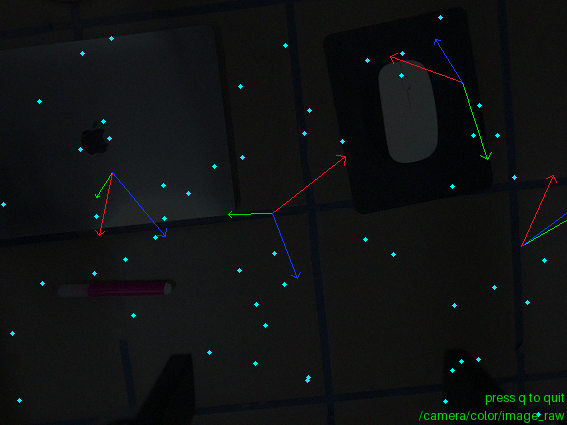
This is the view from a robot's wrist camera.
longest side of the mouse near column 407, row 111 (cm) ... 11.3
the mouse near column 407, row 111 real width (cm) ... 5.7
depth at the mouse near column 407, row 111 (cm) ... 45.4
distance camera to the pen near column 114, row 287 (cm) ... 49.1
